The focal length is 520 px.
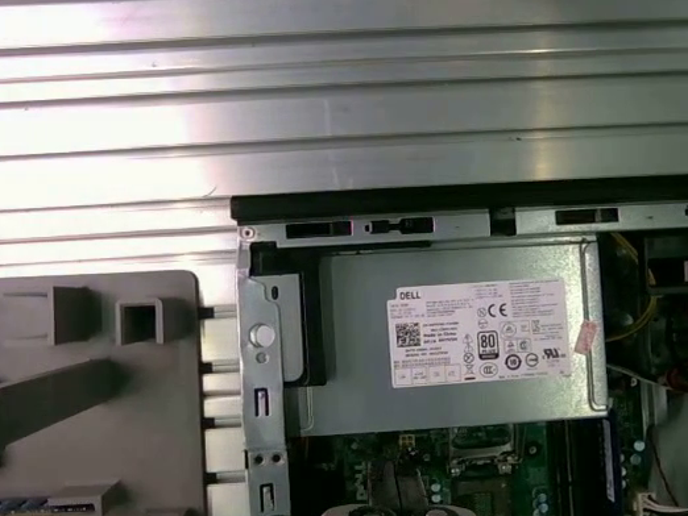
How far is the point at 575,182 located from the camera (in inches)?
8.46

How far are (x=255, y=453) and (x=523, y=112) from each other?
0.312 metres

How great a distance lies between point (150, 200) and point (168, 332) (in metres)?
0.105

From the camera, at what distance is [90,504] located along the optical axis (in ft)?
1.135

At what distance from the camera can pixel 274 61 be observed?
0.394 metres

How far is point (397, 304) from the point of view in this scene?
8.76 inches

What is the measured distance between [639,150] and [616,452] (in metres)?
0.220

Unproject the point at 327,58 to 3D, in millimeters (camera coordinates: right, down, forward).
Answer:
(-12, -149, 394)

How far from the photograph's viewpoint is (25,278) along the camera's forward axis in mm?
381

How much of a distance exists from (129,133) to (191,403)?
20.3 cm

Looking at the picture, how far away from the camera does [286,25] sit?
0.395 meters

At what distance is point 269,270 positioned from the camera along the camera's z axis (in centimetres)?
21.4

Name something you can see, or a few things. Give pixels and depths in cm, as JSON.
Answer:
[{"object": "tray", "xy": [74, 408], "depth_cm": 32.9}, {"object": "power supply", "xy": [364, 408], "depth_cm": 22.0}]

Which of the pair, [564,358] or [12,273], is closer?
[564,358]

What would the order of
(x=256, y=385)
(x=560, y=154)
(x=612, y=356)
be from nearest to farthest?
(x=256, y=385) → (x=612, y=356) → (x=560, y=154)

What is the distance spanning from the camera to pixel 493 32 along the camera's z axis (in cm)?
39.3

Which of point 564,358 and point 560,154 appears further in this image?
point 560,154

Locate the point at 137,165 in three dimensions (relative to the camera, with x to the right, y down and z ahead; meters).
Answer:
(-0.152, -0.068, 0.391)
